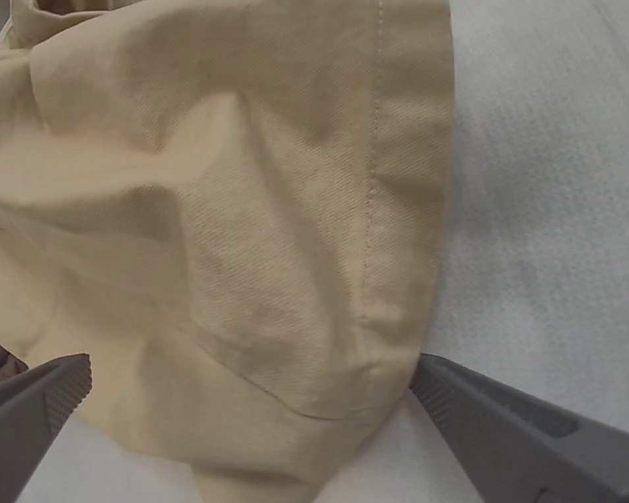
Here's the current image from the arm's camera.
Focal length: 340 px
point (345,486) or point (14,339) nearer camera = point (345,486)
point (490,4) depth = 3.9 inches
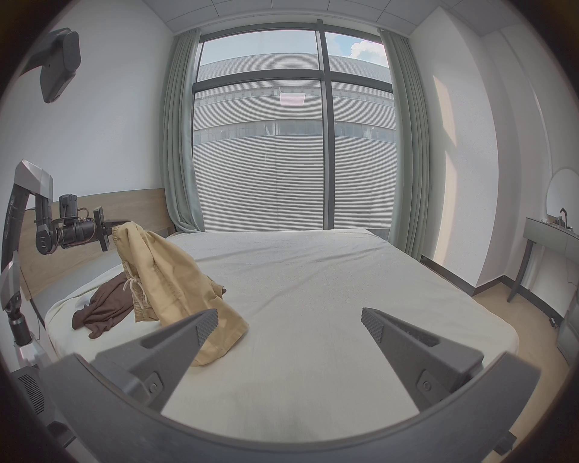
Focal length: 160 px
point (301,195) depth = 61.0 inches
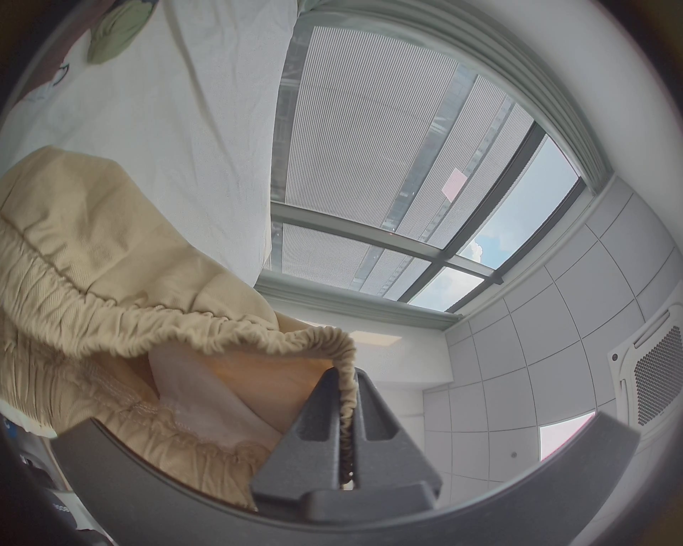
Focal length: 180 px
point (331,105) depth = 33.4 inches
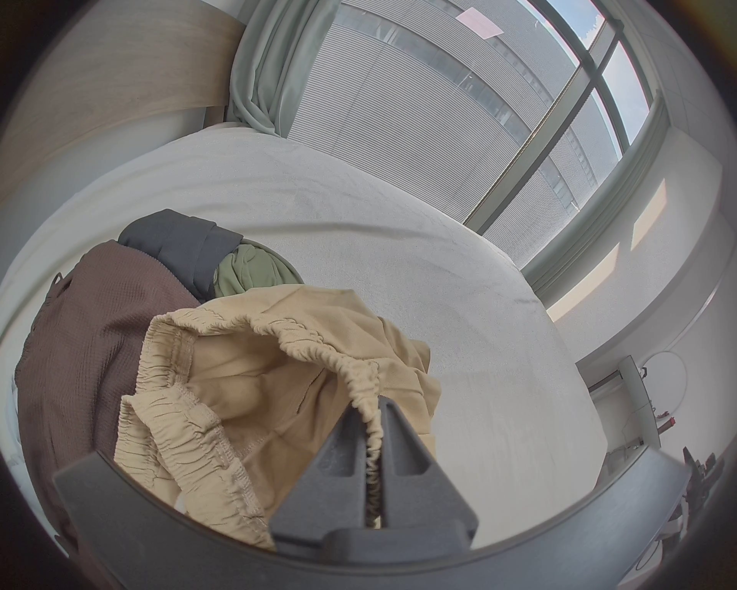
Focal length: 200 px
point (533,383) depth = 15.0 inches
